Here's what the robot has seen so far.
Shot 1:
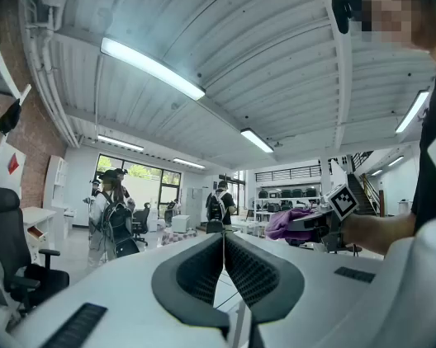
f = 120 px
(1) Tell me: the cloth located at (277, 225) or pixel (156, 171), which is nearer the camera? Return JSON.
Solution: {"answer": "cloth located at (277, 225)"}
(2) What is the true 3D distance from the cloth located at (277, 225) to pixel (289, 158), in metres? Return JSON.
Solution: {"answer_m": 4.45}
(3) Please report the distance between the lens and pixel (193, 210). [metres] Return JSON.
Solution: {"answer_m": 5.60}
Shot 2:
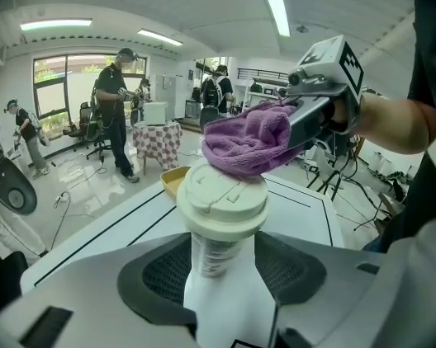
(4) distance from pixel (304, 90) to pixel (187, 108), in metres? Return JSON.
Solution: {"answer_m": 5.88}
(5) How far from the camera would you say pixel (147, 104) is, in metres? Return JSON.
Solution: {"answer_m": 1.28}
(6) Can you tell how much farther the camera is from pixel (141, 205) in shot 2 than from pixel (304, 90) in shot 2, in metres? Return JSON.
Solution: {"answer_m": 0.18}
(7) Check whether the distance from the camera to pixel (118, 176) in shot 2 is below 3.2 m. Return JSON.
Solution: {"answer": true}
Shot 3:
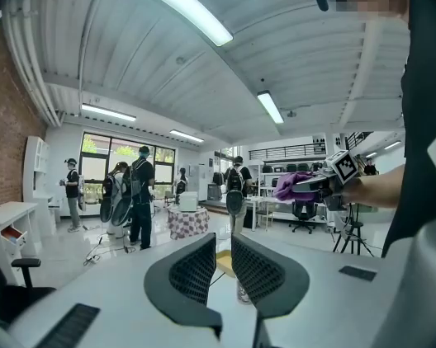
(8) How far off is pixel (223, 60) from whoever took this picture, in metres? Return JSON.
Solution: {"answer_m": 1.29}
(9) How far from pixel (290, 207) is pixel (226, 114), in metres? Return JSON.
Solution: {"answer_m": 3.46}
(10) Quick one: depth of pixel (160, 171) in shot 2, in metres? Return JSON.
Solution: {"answer_m": 1.90}
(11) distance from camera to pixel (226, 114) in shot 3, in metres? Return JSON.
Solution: {"answer_m": 3.11}
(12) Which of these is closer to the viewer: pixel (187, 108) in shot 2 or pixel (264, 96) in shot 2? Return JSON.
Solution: {"answer": "pixel (264, 96) in shot 2"}
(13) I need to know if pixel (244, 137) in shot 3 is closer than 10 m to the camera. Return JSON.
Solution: {"answer": true}
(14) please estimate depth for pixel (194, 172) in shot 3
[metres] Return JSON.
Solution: {"answer_m": 5.59}
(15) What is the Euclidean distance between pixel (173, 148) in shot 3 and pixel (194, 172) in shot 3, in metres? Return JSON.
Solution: {"answer_m": 1.43}
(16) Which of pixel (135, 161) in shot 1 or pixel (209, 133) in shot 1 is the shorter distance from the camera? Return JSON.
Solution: {"answer": "pixel (209, 133) in shot 1"}
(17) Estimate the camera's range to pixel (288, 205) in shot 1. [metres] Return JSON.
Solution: {"answer_m": 3.46}
